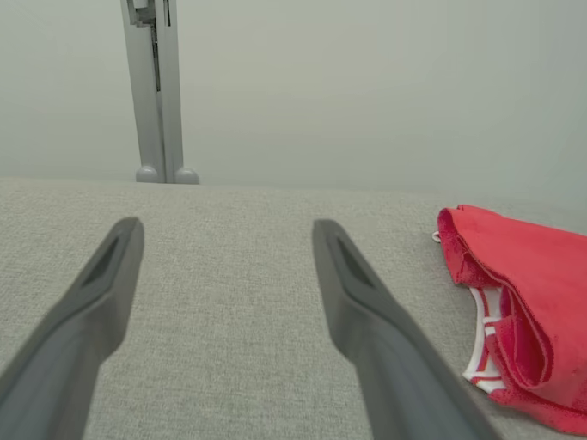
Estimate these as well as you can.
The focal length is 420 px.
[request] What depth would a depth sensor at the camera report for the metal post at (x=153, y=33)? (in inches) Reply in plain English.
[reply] Roughly 22.9 in.
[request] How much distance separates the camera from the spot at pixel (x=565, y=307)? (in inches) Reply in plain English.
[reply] The depth is 9.7 in.
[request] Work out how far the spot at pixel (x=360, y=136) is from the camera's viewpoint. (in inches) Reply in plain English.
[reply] I'd say 27.0 in.
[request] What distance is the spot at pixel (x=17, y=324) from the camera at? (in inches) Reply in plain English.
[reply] I'd estimate 9.0 in.
